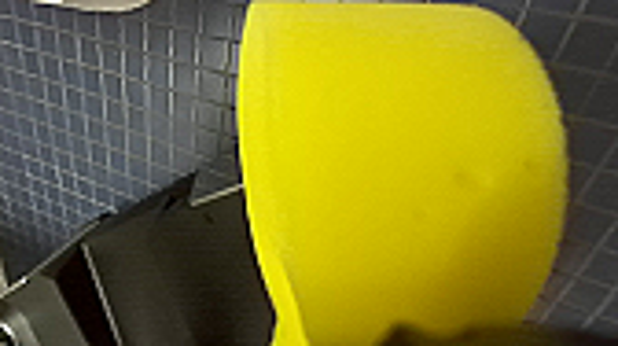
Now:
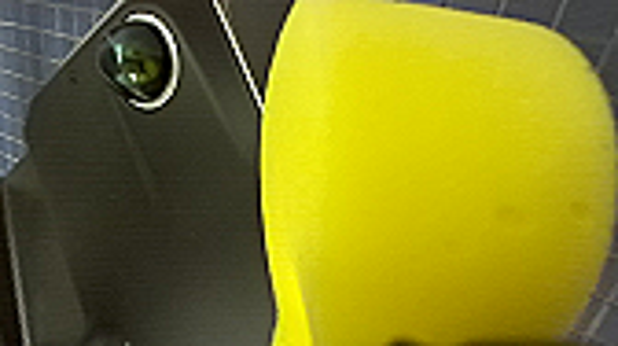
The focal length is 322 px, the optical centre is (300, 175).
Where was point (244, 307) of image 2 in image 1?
out of view
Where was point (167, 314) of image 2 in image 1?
out of view
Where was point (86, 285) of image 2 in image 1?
out of view
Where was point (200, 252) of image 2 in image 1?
out of view
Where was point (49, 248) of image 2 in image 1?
[155, 326]
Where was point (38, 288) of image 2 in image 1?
out of view
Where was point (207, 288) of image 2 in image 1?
out of view
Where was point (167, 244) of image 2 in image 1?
out of view
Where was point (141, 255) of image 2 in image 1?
out of view
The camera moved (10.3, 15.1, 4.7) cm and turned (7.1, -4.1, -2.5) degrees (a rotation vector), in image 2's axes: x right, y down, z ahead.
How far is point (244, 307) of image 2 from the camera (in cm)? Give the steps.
Same point in image 1: out of view, so can't triangulate
Depth ≈ 18.2 cm
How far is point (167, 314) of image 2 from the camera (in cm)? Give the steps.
Same point in image 1: out of view, so can't triangulate
Depth ≈ 21.3 cm
